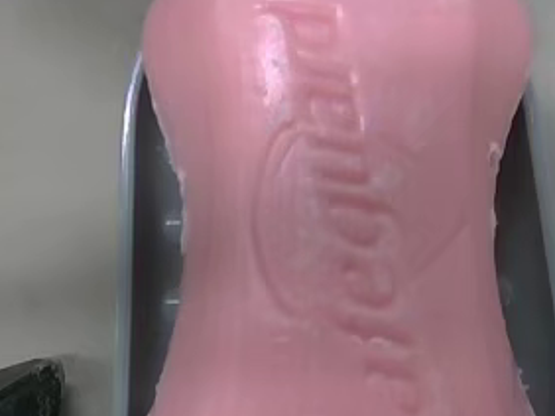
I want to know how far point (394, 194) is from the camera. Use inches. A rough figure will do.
Depth: 3 in.
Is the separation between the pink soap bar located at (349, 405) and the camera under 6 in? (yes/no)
Yes
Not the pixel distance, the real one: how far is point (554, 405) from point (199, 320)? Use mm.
My estimate is 45 mm.
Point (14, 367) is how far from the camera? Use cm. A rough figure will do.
It's 9 cm away.
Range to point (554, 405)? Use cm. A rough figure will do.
I'd estimate 9 cm.
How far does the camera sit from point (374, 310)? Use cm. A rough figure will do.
8 cm.
